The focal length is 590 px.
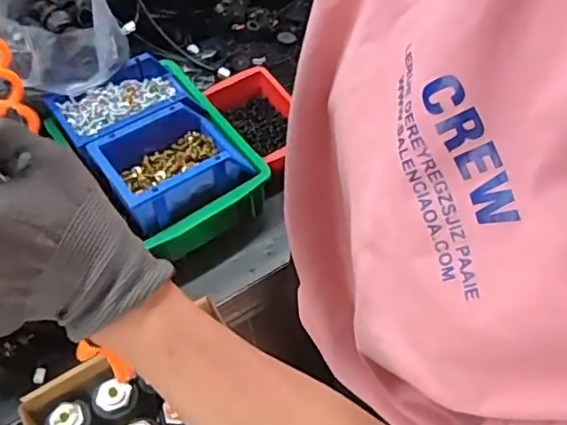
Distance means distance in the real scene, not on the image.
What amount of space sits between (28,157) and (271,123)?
0.529m

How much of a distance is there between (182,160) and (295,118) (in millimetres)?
348

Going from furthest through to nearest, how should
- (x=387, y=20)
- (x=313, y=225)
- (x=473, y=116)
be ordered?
1. (x=313, y=225)
2. (x=387, y=20)
3. (x=473, y=116)

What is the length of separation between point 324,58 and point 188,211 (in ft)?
1.153

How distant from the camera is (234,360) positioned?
299mm

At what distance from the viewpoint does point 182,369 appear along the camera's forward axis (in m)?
0.290

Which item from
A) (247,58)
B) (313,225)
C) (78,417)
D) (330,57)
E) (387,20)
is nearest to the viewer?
(387,20)

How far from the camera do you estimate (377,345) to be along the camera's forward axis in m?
0.328

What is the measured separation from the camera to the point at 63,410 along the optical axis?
1.762 feet

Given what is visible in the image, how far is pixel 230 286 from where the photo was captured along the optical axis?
67.1cm

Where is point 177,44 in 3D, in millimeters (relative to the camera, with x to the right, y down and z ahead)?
(-151, -240, 843)

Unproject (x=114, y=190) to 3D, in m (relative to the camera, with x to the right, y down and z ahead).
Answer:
(-0.178, -0.023, 0.624)

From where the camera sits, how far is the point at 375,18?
28.1cm

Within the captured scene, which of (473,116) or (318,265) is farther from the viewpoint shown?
(318,265)

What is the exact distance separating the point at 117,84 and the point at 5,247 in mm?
496

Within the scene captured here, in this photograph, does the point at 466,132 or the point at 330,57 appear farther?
the point at 330,57

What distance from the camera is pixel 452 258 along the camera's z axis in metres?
0.248

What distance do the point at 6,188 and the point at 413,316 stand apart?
191 mm

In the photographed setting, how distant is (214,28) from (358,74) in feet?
2.001

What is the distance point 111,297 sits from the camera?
280 millimetres

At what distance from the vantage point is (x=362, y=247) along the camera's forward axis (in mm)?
320

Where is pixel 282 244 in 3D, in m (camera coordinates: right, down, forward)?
(-0.001, 0.037, 0.702)

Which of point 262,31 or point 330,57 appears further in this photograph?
point 262,31
